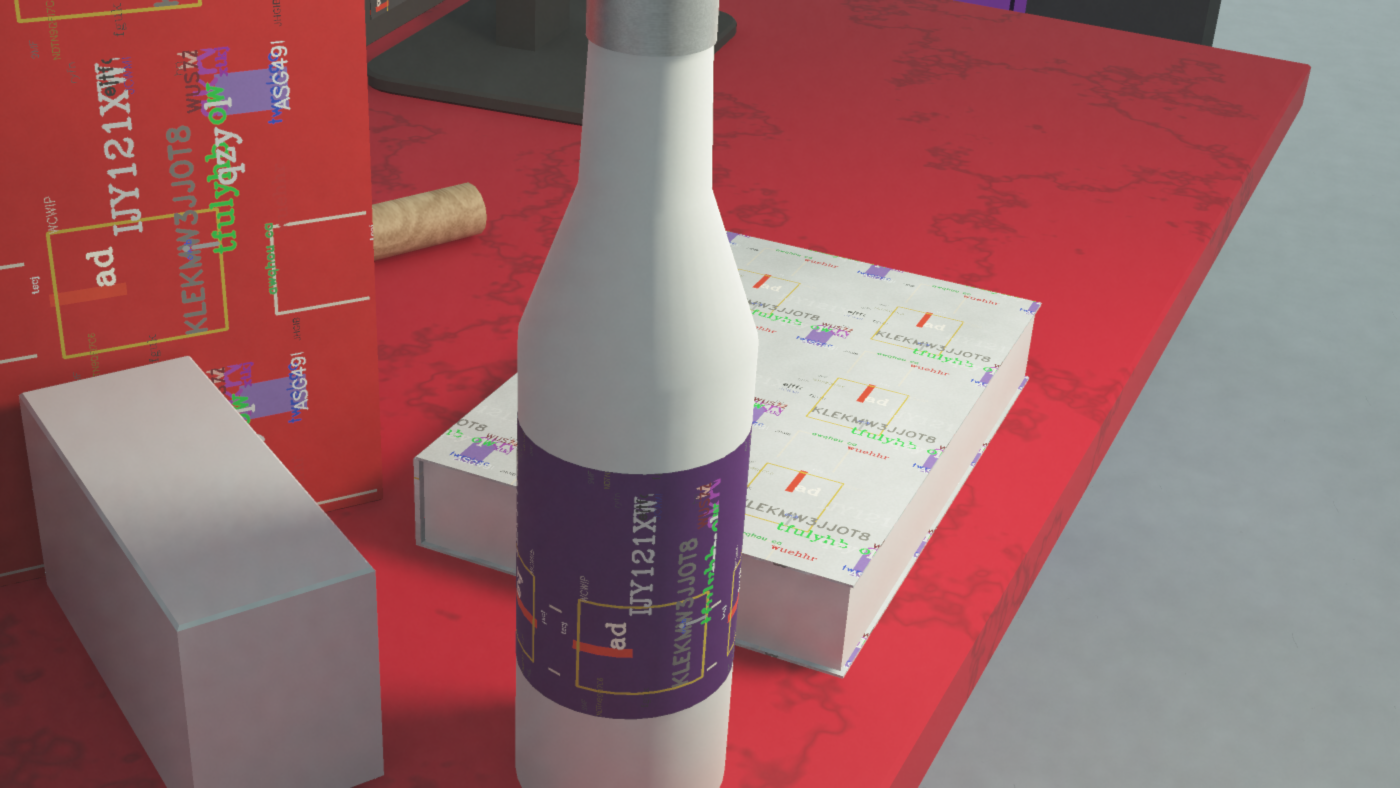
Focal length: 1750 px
<question>depth of pixel (x=569, y=42)
(in centimeters) Return JSON.</question>
<answer>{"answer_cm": 105.6}</answer>
<question>What's the camera depth reading for the block at (x=205, y=583) in centimeters? Return JSON.</question>
<answer>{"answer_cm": 44.7}</answer>
<question>The bottle at (x=634, y=430) and pixel (x=42, y=260): which is further from the camera? Return JSON.</question>
<answer>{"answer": "pixel (x=42, y=260)"}</answer>
